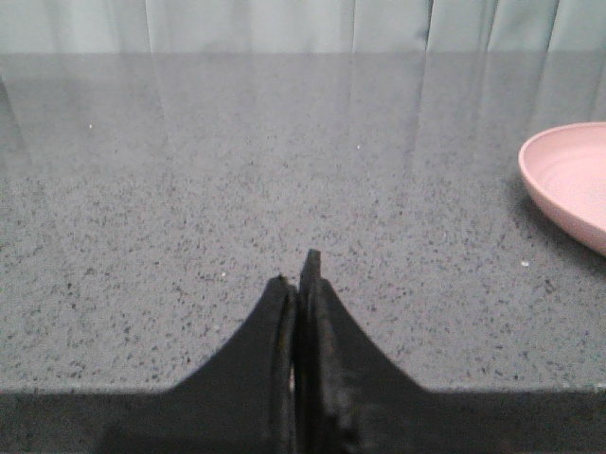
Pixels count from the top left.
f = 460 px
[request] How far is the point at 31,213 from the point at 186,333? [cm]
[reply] 16
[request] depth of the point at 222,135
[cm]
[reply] 42
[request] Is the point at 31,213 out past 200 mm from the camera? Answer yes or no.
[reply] Yes
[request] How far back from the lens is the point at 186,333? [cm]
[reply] 21
